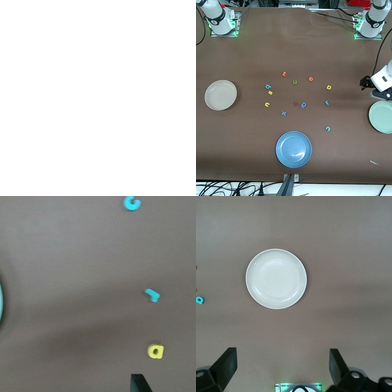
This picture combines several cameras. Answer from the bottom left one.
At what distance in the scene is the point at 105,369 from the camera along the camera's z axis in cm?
43.9

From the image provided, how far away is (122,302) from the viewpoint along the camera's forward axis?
0.43 metres

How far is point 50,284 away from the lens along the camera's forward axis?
404 millimetres

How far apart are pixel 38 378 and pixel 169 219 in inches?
14.04

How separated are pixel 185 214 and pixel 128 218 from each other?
0.326 ft

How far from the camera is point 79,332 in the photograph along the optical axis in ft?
1.39

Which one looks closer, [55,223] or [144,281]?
[55,223]

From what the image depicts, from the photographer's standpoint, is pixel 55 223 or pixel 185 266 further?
pixel 185 266

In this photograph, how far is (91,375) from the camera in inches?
17.18

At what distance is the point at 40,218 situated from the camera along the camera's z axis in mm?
387

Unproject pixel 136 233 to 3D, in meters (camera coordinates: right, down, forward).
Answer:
(0.064, -0.104, 0.414)

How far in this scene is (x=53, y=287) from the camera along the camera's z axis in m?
0.41

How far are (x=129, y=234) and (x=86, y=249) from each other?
77 millimetres

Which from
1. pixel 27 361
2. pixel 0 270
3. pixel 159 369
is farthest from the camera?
pixel 159 369

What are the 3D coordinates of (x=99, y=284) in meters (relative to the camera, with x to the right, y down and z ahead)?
(0.001, -0.016, 0.416)

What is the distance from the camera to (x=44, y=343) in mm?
416

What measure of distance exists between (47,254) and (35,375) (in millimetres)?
214

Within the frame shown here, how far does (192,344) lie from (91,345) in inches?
7.29

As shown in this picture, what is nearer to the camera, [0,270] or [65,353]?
[0,270]

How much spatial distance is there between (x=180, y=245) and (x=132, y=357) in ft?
0.70

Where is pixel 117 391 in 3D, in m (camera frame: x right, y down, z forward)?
(0.034, 0.178, 0.448)

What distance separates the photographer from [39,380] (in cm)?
42.4

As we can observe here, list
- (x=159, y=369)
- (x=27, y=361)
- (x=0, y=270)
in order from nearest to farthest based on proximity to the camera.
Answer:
(x=0, y=270)
(x=27, y=361)
(x=159, y=369)
